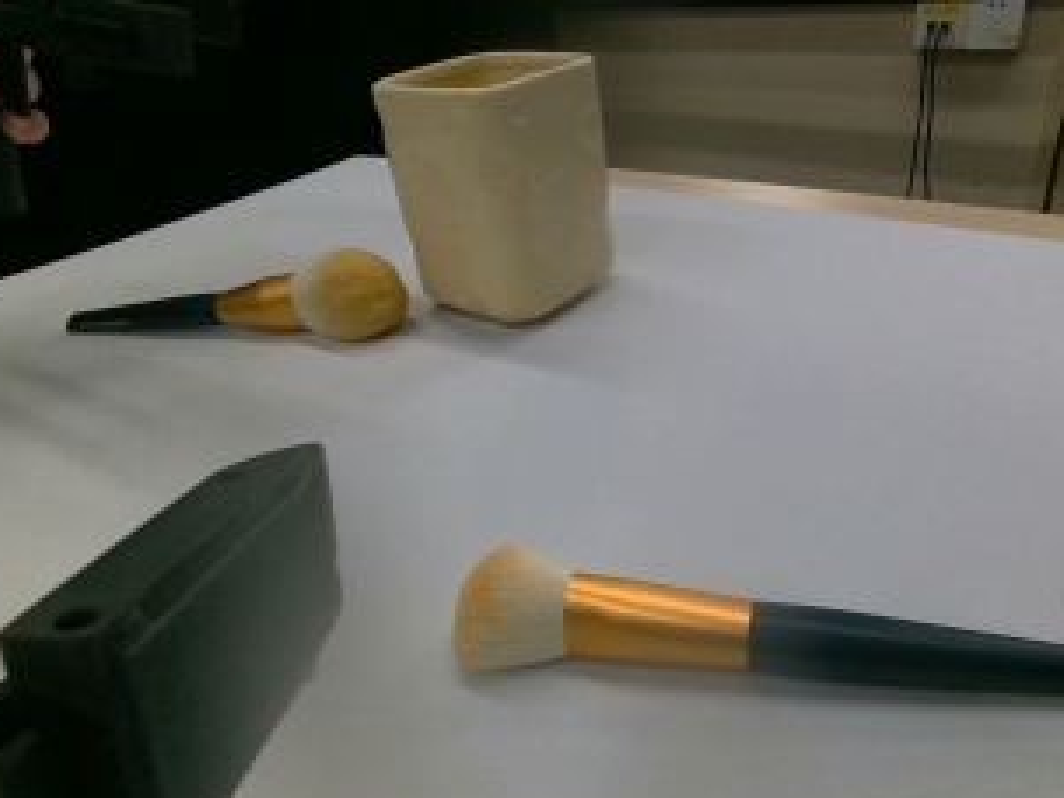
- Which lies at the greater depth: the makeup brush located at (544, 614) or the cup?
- The cup is farther.
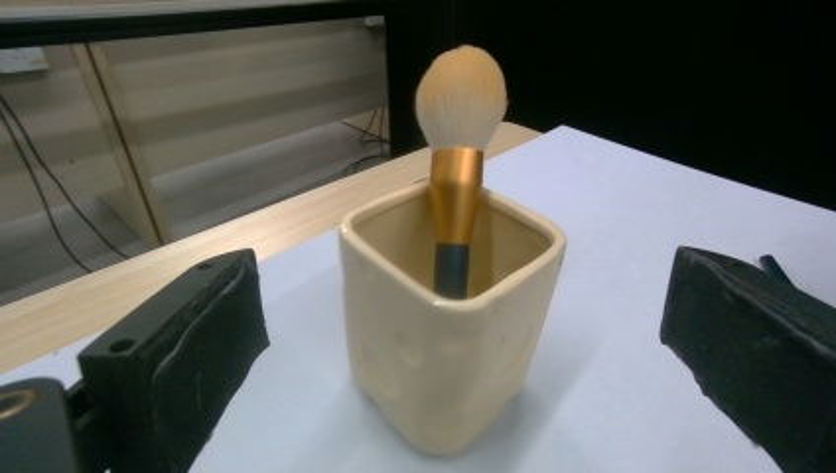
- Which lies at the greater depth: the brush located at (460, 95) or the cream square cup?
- The brush is farther.
